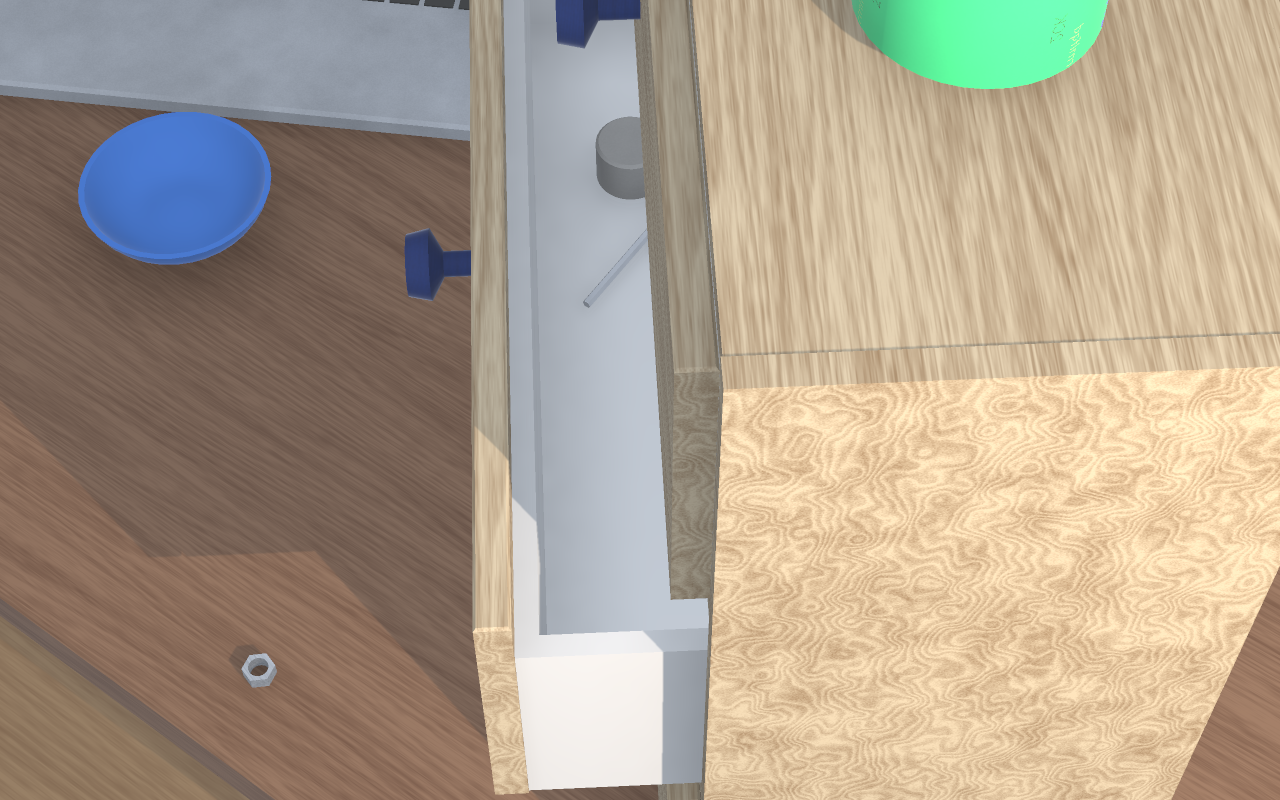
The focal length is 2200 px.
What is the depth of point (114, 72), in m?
1.166
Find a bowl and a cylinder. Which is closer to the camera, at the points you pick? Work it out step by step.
Bowl: pixel (175, 187), depth ≈ 113.1 cm
Cylinder: pixel (621, 158), depth ≈ 92.2 cm
Compare the depths: 92.2 < 113.1
Answer: cylinder
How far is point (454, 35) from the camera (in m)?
1.180
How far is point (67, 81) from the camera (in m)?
1.163
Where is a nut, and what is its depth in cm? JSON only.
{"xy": [257, 662], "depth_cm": 97.7}
